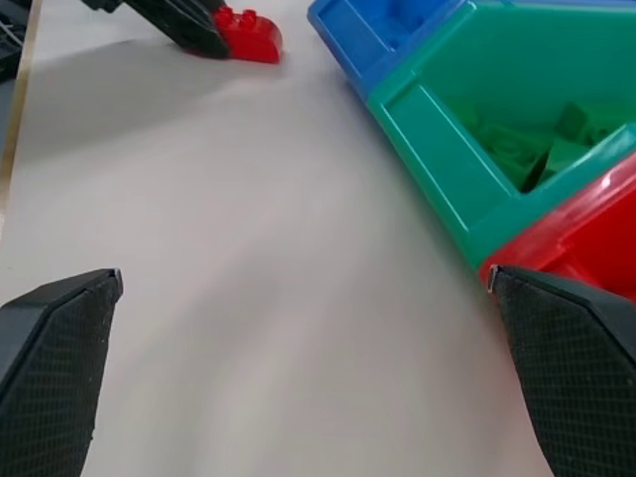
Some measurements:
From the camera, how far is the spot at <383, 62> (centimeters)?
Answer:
27.6
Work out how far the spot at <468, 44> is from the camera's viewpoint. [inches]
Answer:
10.2
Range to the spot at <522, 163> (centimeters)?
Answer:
26.0
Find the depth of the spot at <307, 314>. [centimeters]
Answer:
20.1
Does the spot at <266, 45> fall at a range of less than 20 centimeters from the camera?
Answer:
no
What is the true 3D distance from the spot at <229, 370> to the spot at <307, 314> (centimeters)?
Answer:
3.8
